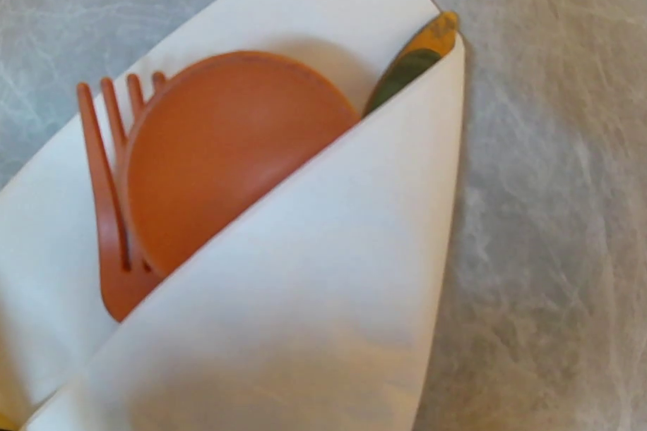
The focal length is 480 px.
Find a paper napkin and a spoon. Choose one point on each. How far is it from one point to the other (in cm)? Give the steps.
Paper napkin: pixel (271, 369), depth ≈ 7.9 cm
Spoon: pixel (235, 143), depth ≈ 7.7 cm
Offset across the image ≈ 3.8 cm
Depth offset = 7.9 - 7.7 = 0.2 cm
Distance = √(offset across the image² + depth offset²) = √(3.8² + 0.2²) = 3.8 cm
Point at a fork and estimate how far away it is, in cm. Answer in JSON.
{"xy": [111, 262], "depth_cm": 8.8}
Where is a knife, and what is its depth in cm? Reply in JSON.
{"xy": [412, 61], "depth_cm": 8.0}
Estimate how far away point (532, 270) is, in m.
0.085
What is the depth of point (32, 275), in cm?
9.6
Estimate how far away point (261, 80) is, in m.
0.076
